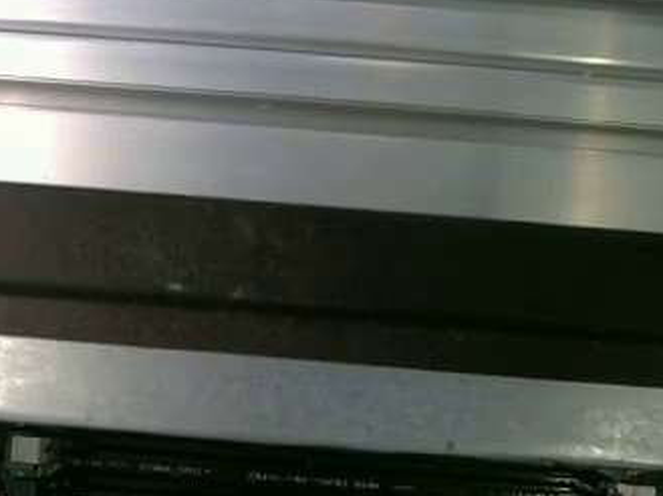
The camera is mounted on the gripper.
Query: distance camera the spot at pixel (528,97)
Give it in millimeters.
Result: About 247 millimeters
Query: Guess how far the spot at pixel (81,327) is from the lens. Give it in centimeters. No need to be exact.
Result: About 6 centimeters
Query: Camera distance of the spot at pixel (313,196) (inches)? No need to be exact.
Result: About 10 inches
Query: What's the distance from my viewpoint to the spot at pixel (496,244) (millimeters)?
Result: About 63 millimeters
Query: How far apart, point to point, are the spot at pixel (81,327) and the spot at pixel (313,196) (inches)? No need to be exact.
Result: About 7 inches
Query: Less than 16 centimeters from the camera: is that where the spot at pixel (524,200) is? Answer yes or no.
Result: No
